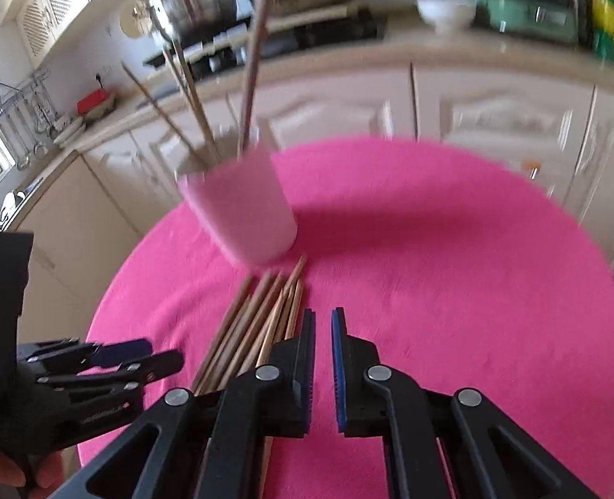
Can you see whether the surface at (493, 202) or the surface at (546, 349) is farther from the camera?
The surface at (493, 202).

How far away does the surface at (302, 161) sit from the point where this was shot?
0.38 m.

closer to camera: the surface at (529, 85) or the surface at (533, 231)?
The surface at (533, 231).

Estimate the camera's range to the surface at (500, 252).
0.21 m.

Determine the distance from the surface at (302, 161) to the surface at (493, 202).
0.24 m.

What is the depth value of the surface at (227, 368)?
0.21 m.

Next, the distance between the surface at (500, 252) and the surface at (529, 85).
0.43 m.

